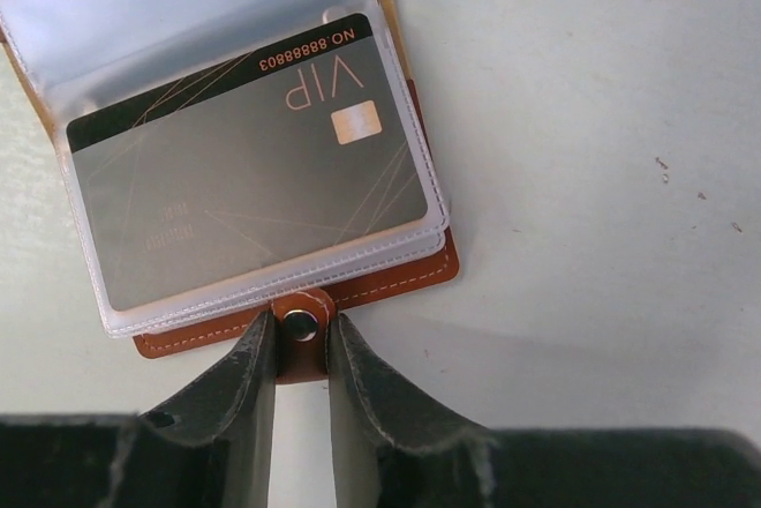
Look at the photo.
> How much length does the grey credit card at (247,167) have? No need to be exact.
0.08 meters
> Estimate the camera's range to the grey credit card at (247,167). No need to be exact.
0.13 meters
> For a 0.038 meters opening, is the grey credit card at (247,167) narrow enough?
no
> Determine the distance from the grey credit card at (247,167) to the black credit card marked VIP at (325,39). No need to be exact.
0.04 meters
